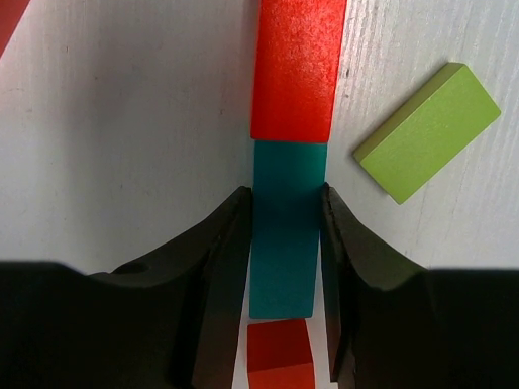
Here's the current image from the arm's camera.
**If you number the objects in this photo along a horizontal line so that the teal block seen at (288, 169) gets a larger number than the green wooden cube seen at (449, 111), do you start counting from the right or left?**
right

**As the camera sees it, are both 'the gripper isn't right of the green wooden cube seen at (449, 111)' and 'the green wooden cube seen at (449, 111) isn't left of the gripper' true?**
yes

